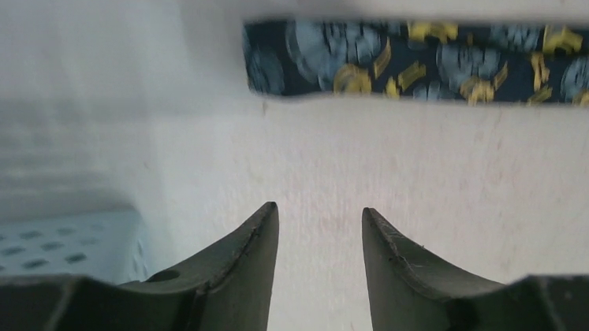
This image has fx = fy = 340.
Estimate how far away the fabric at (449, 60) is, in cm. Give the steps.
Physical span ≈ 4.6 cm
Edge pixels: (448, 99), (450, 23)
Apparent span = √((450 - 448)² + (99 - 23)²) = 76 px
Depth = focal length × physical span / apparent span = 340 × 4.6 / 76 = 20.6 cm
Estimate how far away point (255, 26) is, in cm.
14.8
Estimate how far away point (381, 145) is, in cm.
22.5
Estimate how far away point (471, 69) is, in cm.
20.9
